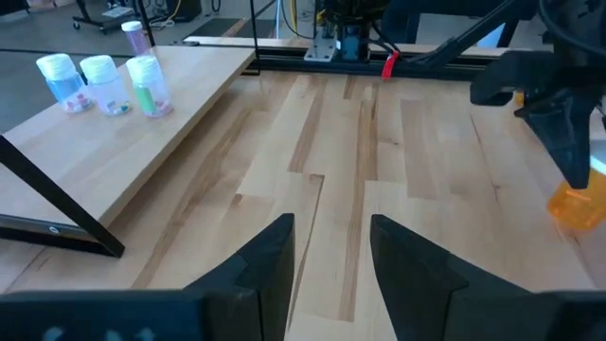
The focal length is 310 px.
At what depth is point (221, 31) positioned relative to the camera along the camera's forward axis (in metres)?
3.287

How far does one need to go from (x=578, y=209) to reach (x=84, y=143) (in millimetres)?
470

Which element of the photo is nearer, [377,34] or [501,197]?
[501,197]

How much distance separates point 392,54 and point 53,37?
439.2 cm

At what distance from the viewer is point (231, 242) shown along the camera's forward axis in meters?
0.270

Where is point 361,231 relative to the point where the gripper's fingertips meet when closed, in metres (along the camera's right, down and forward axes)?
(0.040, 0.033, 0.167)

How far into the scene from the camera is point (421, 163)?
348 millimetres

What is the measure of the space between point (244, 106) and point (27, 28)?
16.117 feet

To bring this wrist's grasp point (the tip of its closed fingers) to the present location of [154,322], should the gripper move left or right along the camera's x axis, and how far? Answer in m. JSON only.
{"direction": "left", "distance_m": 0.028}

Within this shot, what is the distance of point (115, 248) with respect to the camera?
0.254m

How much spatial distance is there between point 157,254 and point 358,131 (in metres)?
0.271

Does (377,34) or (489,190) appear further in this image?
(377,34)

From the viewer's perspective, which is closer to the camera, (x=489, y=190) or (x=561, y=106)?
(x=561, y=106)

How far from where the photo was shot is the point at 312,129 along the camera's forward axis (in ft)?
1.335

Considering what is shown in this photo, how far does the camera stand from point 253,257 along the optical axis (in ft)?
0.236

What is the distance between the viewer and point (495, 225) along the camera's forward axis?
27.6cm

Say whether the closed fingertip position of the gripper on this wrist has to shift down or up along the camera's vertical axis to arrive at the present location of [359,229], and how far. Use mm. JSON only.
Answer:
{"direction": "down", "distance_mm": 32}

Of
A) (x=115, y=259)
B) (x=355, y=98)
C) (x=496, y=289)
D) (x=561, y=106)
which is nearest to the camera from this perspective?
(x=496, y=289)

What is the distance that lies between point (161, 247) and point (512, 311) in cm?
27.8

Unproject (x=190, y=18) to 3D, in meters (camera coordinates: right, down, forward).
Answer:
(-1.386, -1.869, 3.674)

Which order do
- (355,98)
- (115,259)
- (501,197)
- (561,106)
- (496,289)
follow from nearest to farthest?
(496,289), (561,106), (115,259), (501,197), (355,98)

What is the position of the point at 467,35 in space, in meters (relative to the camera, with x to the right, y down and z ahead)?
(0.249, -0.212, 0.467)

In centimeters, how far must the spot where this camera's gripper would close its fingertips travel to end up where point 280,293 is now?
3.7

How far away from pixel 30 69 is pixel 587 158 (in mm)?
3870

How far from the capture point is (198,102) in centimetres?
38.0

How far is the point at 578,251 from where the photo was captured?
0.253m

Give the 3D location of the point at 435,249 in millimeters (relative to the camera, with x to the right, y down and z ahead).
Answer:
(32, 19, 77)
